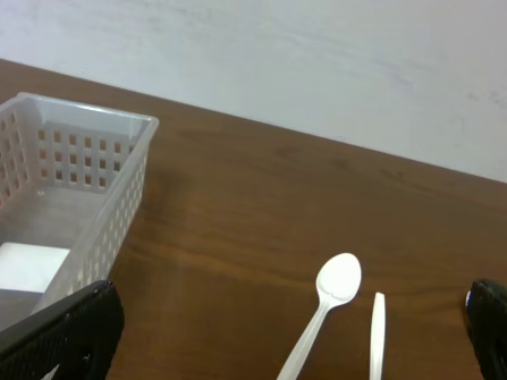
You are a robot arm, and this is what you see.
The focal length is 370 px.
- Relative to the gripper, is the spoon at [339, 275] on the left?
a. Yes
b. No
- b
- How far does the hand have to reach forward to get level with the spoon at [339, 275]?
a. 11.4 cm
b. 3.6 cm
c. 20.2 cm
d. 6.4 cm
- c
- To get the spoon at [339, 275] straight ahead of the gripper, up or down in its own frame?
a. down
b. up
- a
